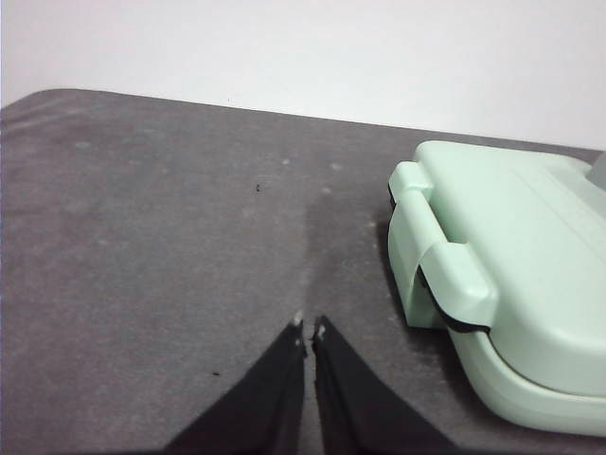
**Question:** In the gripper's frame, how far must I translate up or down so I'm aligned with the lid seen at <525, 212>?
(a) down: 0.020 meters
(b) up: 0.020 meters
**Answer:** (a)

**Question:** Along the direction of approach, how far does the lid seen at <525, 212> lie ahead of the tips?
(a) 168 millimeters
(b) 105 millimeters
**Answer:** (a)

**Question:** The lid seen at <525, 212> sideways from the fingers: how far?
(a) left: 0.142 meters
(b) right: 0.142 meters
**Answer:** (b)

